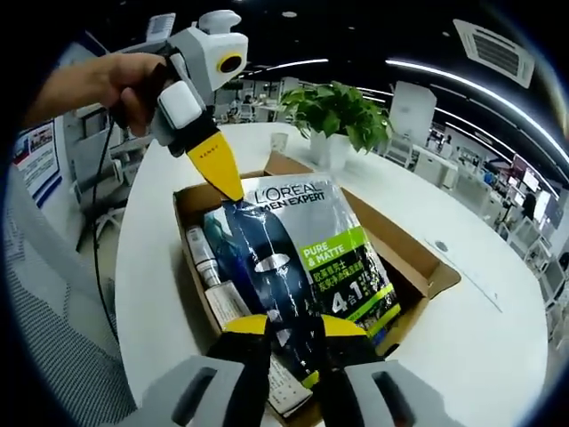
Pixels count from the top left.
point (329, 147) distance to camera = 570 millimeters
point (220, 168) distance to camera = 109 millimeters
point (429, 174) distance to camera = 2261 millimeters
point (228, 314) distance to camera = 131 millimeters
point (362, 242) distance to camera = 155 millimeters
